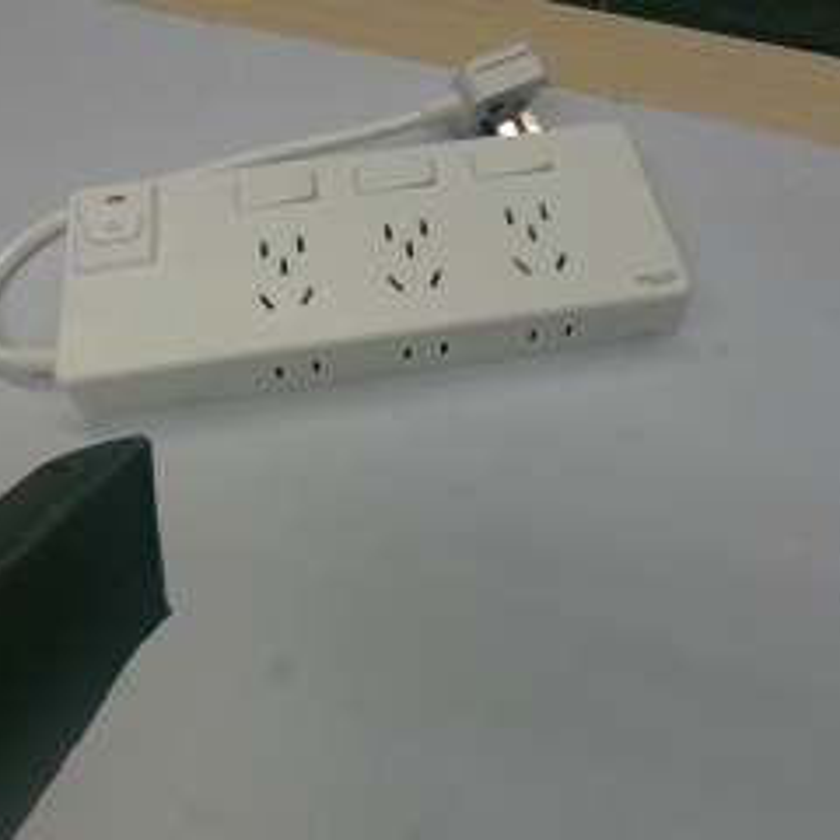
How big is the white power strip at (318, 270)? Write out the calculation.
True size ~ 20.8 cm
Edges: (66, 306), (662, 222)
Apparent size = sqrt((662 - 66)**2 + (306 - 222)**2) = 602 px
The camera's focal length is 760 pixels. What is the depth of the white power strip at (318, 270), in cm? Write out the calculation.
Distance from the camera = focal length * true size / apparent size = 760 * 20.8 / 602 = 26.3 cm
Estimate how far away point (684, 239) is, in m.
0.299
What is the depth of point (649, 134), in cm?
32.6
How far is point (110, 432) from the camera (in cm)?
26.0
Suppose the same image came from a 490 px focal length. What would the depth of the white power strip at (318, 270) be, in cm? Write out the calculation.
Distance from the camera = focal length * true size / apparent size = 490 * 20.8 / 602 = 16.9 cm
